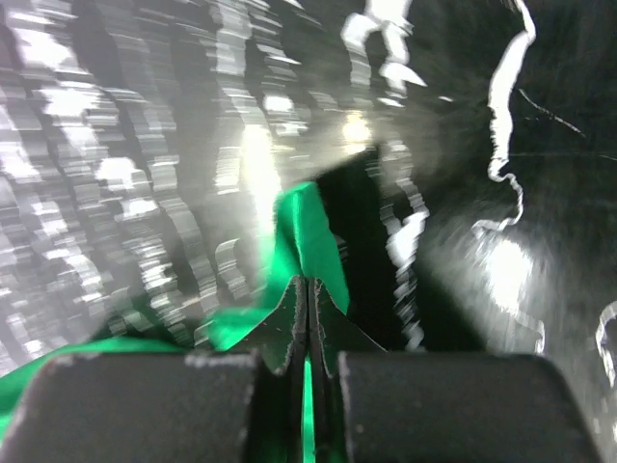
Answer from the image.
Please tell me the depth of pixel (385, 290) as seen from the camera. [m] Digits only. 0.194
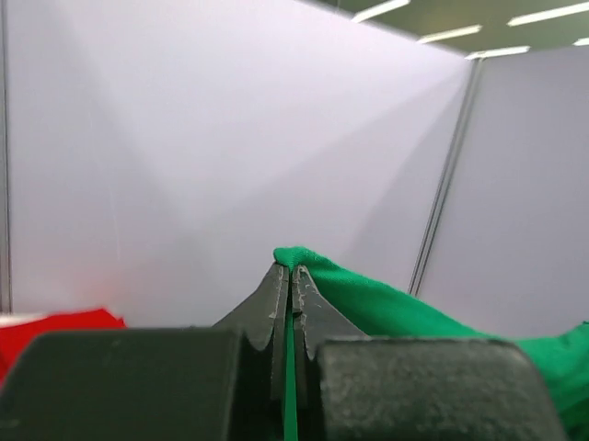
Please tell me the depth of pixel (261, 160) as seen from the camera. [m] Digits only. 0.934
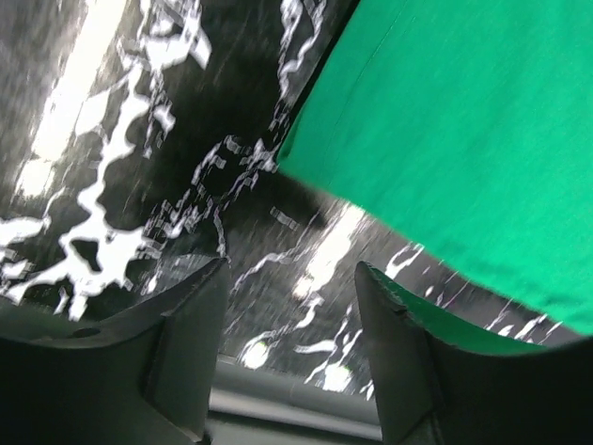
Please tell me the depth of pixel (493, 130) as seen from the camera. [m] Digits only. 0.160
